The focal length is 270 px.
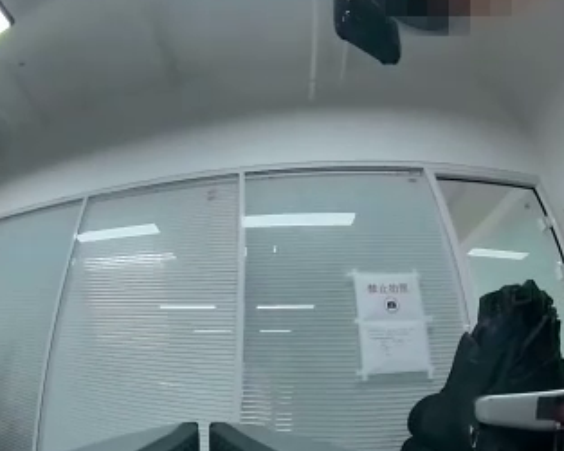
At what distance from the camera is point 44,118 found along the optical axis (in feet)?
6.241

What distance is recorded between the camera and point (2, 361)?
2.845 ft

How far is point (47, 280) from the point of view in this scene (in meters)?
1.143

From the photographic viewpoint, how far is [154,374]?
92.8 cm

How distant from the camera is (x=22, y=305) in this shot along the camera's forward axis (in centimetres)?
105.5

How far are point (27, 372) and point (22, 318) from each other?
33.2 centimetres

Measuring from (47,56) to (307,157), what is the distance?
2.122 m

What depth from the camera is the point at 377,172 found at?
4.886 feet

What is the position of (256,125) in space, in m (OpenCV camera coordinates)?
(-0.136, -0.611, 1.674)

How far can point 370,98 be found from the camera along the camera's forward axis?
1.825m

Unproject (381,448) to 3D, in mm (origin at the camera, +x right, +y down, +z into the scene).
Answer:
(423, 788, 811)

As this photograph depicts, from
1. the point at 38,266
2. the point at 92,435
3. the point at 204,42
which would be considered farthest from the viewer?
the point at 204,42

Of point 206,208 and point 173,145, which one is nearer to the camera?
point 206,208

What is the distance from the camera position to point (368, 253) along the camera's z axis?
1235mm

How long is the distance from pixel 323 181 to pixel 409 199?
1.447 ft

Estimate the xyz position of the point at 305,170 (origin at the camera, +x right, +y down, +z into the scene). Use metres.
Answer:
(0.125, -0.287, 1.480)

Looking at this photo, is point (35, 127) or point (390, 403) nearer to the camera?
point (390, 403)

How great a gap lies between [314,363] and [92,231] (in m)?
1.351

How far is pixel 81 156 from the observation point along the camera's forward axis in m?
1.640

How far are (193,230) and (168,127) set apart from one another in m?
0.860

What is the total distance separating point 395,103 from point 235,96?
3.428ft

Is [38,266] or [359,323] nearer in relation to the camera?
[359,323]

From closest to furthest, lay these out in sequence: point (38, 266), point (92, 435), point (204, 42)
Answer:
point (92, 435) < point (38, 266) < point (204, 42)
